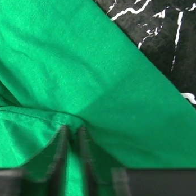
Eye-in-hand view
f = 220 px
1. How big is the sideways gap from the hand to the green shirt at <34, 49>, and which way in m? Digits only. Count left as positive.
0.026
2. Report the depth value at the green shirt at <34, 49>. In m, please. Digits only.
0.150
